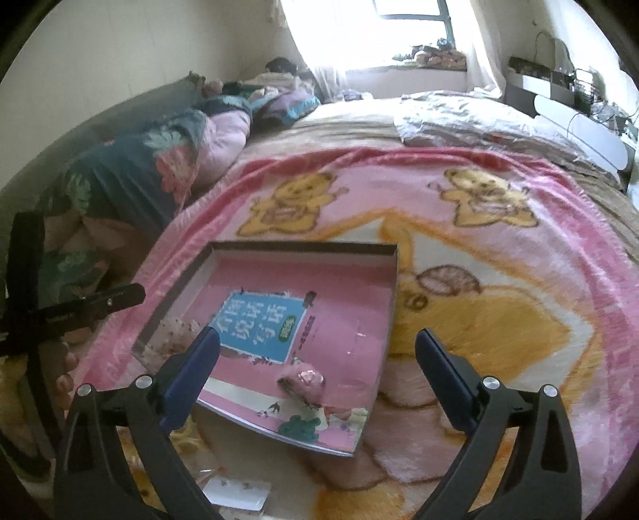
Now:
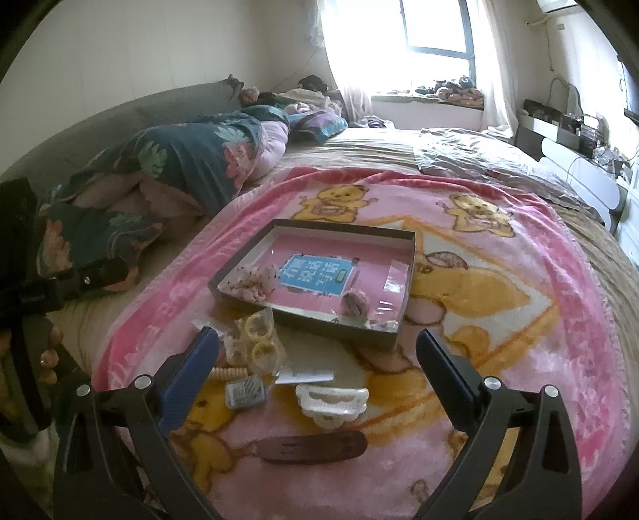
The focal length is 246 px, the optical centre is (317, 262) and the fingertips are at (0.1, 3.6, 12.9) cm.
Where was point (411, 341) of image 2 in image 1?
[388, 436]
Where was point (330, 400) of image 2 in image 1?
out of view
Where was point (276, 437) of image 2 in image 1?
out of view
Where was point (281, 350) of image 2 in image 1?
[206, 451]
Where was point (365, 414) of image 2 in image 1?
out of view
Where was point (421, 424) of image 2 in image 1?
out of view
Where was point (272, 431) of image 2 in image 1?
out of view
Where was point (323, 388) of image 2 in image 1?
[251, 516]
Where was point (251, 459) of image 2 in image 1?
out of view
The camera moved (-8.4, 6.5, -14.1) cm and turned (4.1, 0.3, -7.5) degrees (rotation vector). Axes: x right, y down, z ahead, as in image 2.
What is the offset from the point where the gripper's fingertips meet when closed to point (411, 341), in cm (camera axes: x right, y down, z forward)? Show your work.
Match in image 1: (388, 436)
Lens distortion: too large to triangulate
Depth by eye ≈ 29.3 cm
Right of the camera ≈ 12.4 cm
Down from the camera ≈ 10.3 cm
Offset = (right, down, depth) - fingertips = (12.4, 10.3, 29.3) - (0.1, 3.6, 12.9) = (12.3, 6.7, 16.4) cm
Between the fingers? no
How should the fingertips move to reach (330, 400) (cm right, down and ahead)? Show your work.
Match in image 1: out of view, so can't triangulate
Depth by eye ≈ 22.1 cm
Right of the camera ≈ 1.4 cm
Down from the camera ≈ 13.9 cm
Offset = (right, down, depth) - fingertips = (1.4, 13.9, 22.1) - (0.1, 3.6, 12.9) = (1.3, 10.3, 9.2) cm
Between the fingers? no
